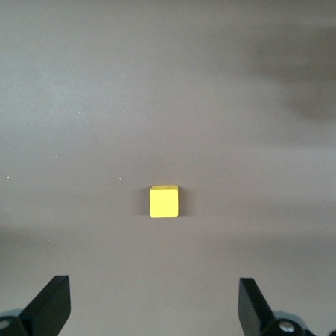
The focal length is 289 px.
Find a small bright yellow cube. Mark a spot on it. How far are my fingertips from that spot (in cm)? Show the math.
Where the fingertips would meet: at (157, 285), depth ~ 16.4 cm
Small bright yellow cube: at (164, 201), depth ~ 51.0 cm
Ahead = object depth - fingertip depth = 51.0 - 16.4 = 34.6 cm
Right of the fingertips ~ -1.0 cm
Down from the fingertips ~ -2.2 cm
Total distance = sqrt(ahead**2 + right**2 + down**2) = sqrt(34.6**2 + (-1.0)**2 + (-2.2)**2) = 34.7 cm
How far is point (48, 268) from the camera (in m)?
0.593
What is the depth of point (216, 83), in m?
0.521
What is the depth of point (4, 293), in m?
0.606
